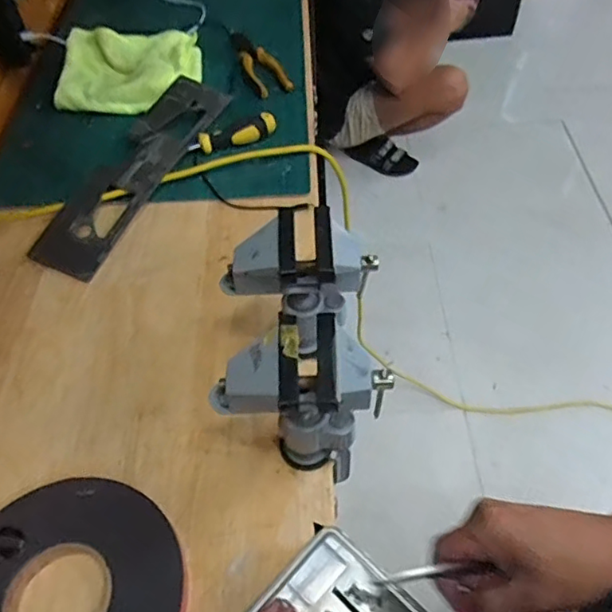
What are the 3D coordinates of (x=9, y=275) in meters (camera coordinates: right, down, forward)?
(-0.354, -0.037, 0.688)

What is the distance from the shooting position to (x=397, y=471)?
4.430 feet

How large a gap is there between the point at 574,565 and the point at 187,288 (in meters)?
0.474

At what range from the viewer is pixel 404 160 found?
2133 mm

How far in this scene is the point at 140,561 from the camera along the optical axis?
0.478 meters

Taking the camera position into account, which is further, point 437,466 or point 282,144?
point 437,466

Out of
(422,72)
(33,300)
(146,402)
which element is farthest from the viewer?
(422,72)

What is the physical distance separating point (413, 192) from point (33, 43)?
4.615ft

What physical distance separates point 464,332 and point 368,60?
867 millimetres

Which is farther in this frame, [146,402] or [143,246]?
[143,246]

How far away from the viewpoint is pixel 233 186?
77.7cm

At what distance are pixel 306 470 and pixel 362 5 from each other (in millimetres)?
1479

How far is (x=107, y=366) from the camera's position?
0.609m

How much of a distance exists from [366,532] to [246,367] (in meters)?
0.940

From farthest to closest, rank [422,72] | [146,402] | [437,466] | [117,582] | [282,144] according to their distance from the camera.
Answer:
[422,72], [437,466], [282,144], [146,402], [117,582]

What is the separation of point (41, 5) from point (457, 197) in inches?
54.49

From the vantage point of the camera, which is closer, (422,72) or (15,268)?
(15,268)

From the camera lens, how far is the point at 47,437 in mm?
551

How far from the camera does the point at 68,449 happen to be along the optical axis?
1.780 feet

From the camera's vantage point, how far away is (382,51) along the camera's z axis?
1.700m

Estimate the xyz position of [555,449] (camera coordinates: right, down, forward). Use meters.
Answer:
(0.607, 0.349, 1.405)

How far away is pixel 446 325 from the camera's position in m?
1.666

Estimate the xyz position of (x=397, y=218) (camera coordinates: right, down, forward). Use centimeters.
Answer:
(29.8, -28.5, 188.1)
